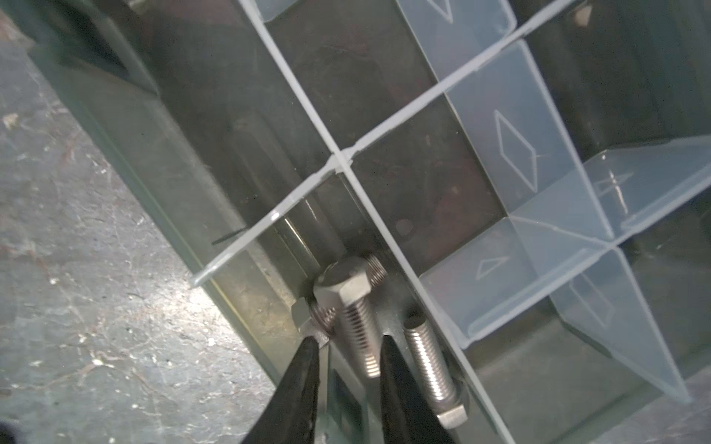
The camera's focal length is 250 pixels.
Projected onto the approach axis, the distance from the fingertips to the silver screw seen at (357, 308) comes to 2.1 centimeters.
